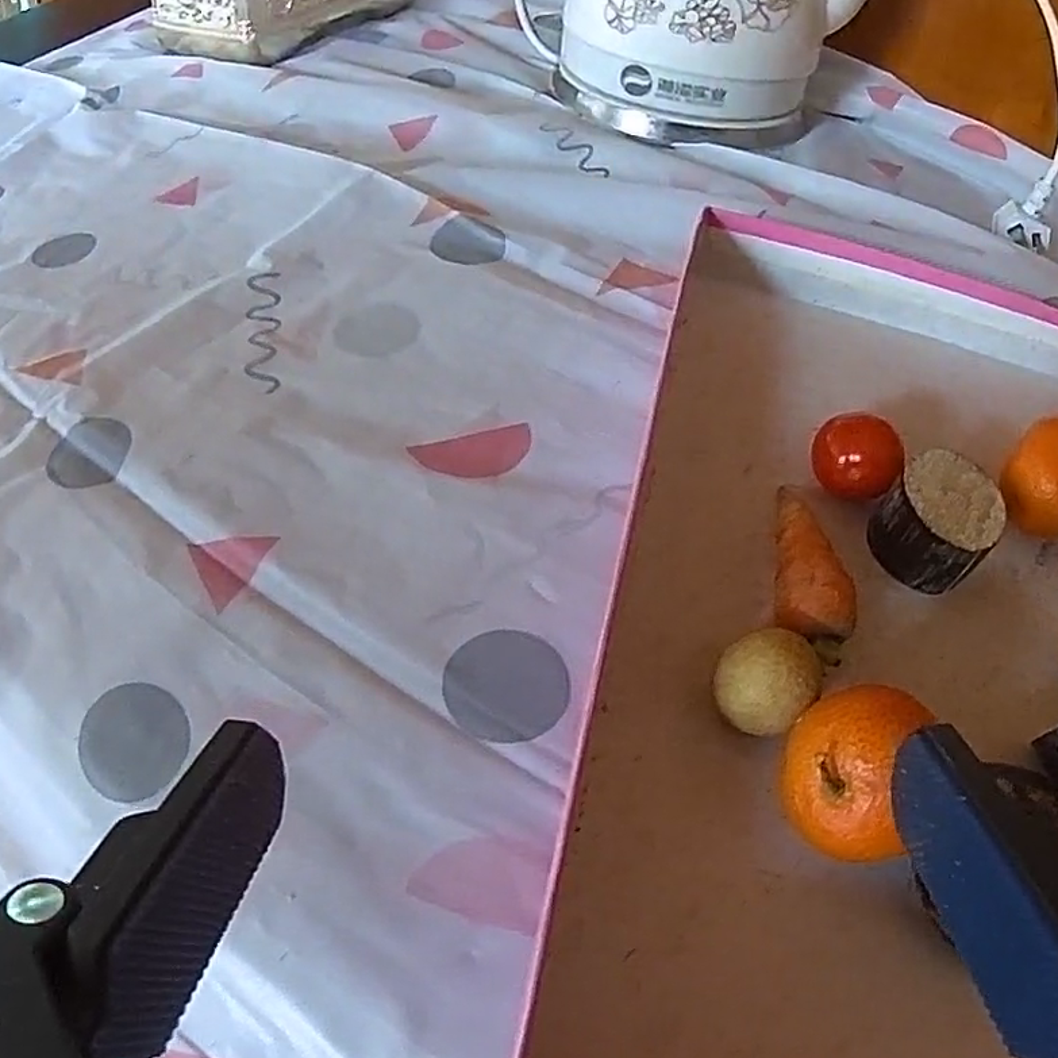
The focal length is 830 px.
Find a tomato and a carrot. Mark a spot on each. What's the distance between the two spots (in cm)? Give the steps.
Tomato: at (857, 457), depth ≈ 23.1 cm
Carrot: at (812, 578), depth ≈ 20.2 cm
Difference across the image ≈ 3.9 cm
Depth difference = 23.1 - 20.2 = 2.9 cm
Total distance = sqrt(difference across the image^2 + depth difference^2) = sqrt(3.9^2 + 2.9^2) = 4.9 cm
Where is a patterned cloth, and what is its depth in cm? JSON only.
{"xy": [120, 366], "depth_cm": 25.2}
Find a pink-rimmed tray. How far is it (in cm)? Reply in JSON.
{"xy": [953, 658], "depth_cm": 21.3}
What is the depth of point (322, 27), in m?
0.471
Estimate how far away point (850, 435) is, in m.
0.235
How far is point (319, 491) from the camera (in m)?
0.228
